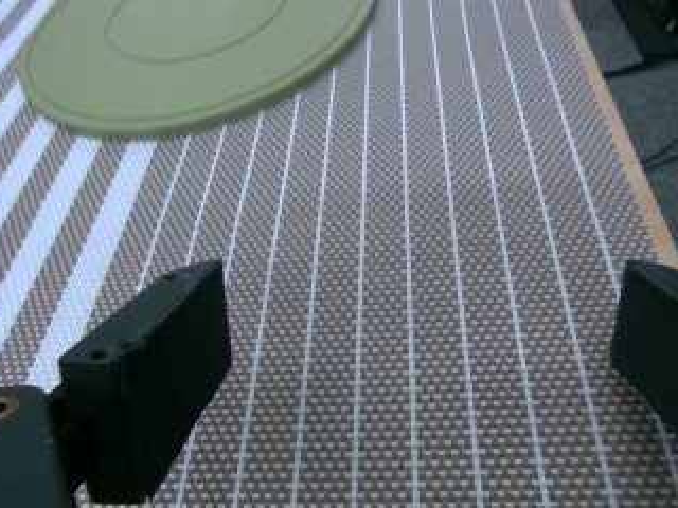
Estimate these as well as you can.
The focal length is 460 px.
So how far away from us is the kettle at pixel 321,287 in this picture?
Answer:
not in the image
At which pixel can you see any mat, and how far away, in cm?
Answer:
412,263, 12.3 cm
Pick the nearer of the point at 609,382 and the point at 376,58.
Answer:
the point at 609,382
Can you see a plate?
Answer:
yes
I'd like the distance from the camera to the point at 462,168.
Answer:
approximately 13.8 cm
